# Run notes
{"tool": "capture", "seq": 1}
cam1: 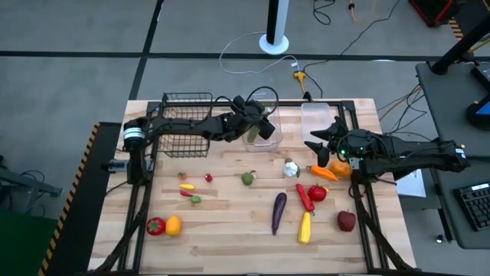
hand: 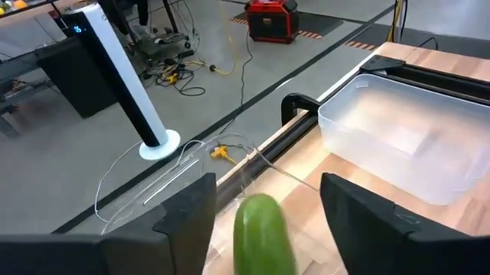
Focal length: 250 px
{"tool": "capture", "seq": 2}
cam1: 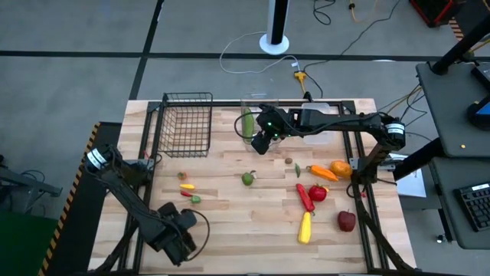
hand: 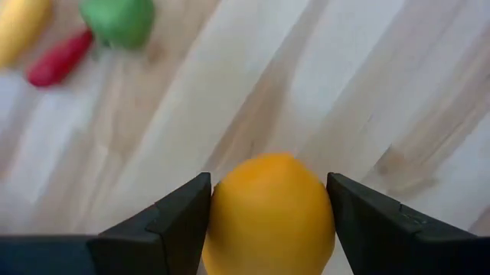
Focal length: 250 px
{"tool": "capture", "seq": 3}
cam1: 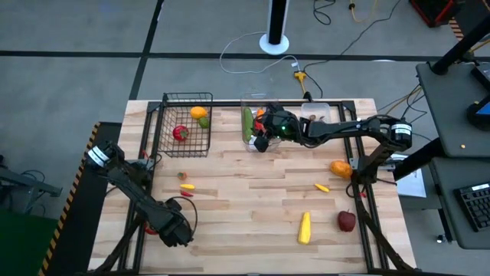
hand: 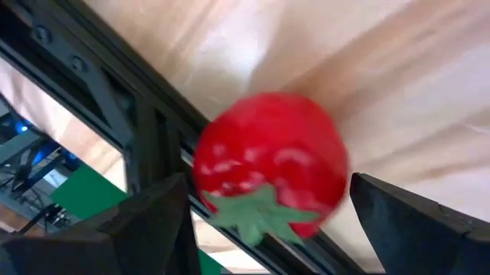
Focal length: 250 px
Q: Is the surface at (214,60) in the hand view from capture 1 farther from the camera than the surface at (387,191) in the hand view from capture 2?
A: Yes
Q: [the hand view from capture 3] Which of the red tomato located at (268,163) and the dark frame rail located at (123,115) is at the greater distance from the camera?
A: dark frame rail
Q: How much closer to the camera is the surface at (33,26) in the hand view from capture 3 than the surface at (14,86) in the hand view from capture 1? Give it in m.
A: 2.18
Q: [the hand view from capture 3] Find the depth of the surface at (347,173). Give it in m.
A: 0.10
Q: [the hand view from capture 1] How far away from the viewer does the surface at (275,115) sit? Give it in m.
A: 1.78
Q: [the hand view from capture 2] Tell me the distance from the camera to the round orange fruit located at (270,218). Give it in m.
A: 0.09
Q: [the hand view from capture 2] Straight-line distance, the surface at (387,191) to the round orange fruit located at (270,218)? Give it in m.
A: 0.11
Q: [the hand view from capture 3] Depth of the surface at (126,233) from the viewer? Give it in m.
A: 0.06
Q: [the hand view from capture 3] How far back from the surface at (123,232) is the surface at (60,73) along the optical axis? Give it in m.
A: 0.10
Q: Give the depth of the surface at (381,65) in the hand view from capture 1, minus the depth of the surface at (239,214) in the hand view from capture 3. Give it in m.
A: 0.37
